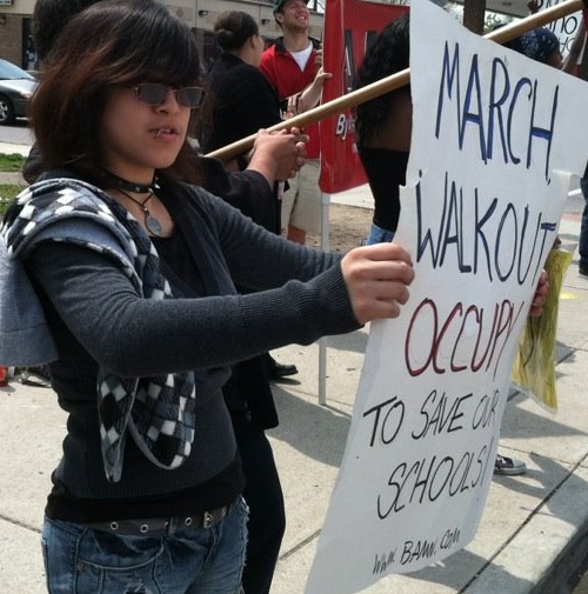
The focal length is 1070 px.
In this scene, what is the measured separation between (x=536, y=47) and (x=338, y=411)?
192cm

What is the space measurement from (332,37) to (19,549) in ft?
8.73

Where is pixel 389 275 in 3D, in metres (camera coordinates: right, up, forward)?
(0.14, 0.03, 1.60)

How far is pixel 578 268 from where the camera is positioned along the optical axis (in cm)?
984

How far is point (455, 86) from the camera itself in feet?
6.24

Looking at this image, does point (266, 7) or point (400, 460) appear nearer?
point (400, 460)

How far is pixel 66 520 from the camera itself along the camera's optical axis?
1.80 meters

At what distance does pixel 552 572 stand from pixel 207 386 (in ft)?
7.72

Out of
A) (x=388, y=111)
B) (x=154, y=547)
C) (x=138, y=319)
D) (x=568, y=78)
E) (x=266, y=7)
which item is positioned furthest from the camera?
(x=266, y=7)

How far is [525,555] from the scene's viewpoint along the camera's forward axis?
3.80m

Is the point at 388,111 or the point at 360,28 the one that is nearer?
the point at 388,111

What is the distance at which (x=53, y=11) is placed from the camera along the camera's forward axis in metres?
2.29

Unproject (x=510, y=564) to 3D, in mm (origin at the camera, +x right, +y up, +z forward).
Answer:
(751, -924, 3727)

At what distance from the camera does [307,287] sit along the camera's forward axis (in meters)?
1.57

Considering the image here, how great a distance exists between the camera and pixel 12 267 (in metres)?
1.62

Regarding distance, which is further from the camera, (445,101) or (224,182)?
(224,182)

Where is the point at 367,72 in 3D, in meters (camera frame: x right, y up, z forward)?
(0.27, 0.84, 4.01)

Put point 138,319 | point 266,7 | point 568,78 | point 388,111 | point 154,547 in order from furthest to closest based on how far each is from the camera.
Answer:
point 266,7
point 388,111
point 568,78
point 154,547
point 138,319

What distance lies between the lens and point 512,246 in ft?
7.18

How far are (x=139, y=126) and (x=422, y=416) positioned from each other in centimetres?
80

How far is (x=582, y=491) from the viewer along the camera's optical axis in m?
4.45

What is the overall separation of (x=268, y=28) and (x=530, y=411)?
129 feet

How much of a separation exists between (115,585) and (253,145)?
134 centimetres
